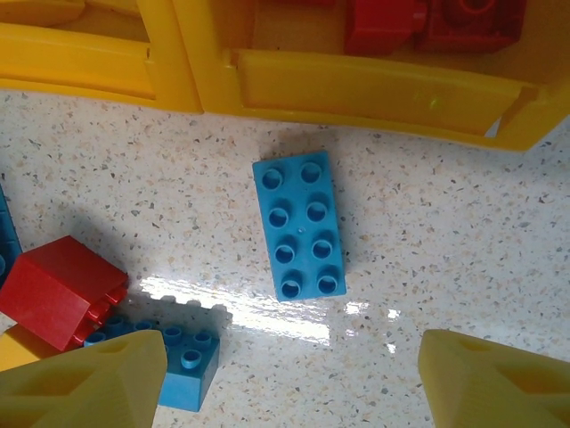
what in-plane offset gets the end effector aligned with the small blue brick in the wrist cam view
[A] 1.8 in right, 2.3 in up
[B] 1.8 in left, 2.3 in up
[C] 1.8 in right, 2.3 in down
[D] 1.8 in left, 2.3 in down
D
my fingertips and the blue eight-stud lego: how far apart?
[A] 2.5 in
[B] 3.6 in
A
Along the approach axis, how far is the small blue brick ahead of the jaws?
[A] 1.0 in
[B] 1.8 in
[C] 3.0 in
B
